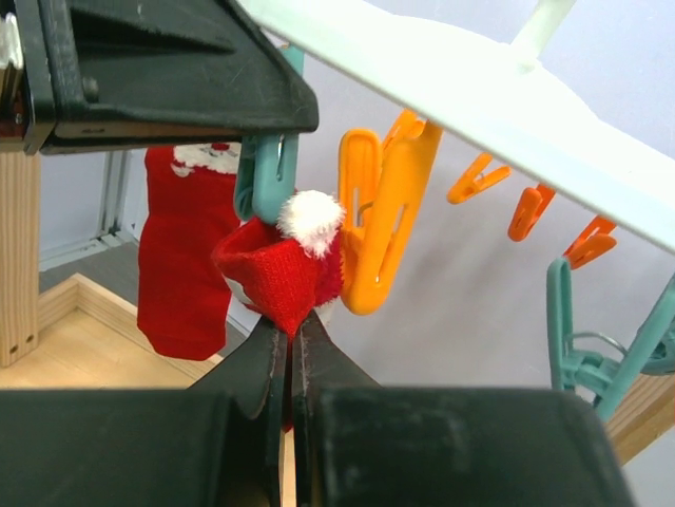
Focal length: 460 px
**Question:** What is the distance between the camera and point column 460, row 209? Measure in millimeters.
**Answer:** ~513 millimeters

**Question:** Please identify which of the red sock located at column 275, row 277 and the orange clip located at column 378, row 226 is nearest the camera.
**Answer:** the red sock

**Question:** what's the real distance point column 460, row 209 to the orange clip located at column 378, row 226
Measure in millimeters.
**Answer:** ~392 millimeters

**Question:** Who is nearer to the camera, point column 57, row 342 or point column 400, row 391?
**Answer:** point column 400, row 391

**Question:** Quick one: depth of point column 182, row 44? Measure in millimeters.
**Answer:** ~118 millimeters

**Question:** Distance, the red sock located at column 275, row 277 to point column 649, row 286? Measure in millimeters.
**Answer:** ~455 millimeters

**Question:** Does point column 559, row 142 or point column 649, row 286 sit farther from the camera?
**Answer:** point column 649, row 286

